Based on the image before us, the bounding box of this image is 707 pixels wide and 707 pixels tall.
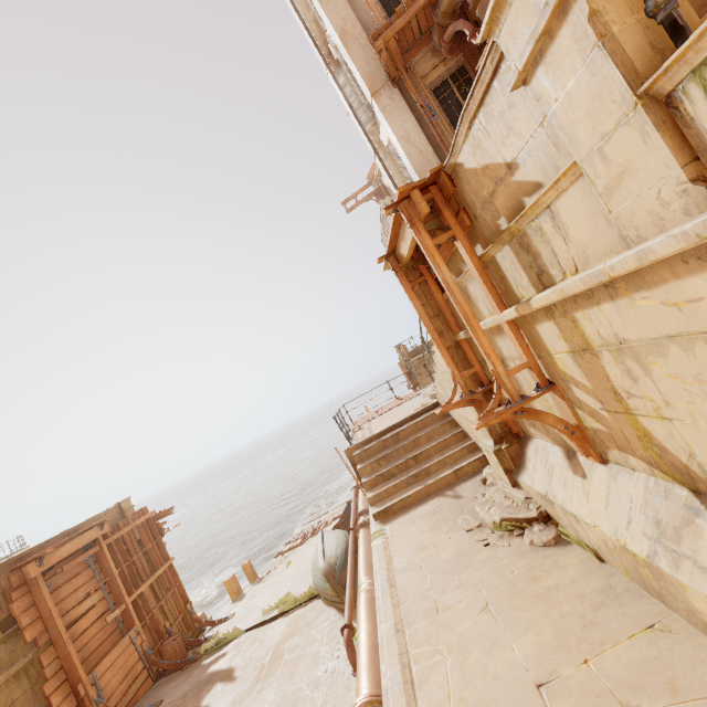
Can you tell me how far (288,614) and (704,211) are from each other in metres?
12.4

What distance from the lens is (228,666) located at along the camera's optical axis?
8.73 meters

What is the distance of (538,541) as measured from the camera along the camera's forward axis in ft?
15.0

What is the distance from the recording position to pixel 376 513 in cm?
784

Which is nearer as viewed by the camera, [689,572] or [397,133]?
[689,572]

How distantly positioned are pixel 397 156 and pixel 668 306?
11.7 meters

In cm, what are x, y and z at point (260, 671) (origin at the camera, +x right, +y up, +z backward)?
(-212, -721, -802)

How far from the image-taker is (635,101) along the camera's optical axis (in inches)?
66.7

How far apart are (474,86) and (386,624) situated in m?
5.86

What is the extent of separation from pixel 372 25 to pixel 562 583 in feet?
43.8

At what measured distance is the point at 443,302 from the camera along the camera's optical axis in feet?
18.6

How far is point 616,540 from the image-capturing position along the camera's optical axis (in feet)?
10.9

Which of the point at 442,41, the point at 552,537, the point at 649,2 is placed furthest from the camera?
the point at 442,41

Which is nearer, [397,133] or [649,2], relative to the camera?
[649,2]

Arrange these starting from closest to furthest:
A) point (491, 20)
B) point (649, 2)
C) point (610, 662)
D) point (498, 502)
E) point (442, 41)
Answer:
point (649, 2), point (491, 20), point (610, 662), point (498, 502), point (442, 41)

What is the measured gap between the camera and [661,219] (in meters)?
1.86

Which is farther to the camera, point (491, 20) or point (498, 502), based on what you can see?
point (498, 502)

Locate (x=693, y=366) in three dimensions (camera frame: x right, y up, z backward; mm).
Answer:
(2083, -78, -2168)

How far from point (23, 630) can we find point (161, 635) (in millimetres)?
4343

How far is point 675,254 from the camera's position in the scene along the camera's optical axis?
193 cm

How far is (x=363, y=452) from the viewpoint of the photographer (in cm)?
980

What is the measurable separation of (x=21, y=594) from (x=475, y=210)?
12.6 metres

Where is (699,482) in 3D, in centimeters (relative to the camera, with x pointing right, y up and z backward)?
(253, -94, -258)
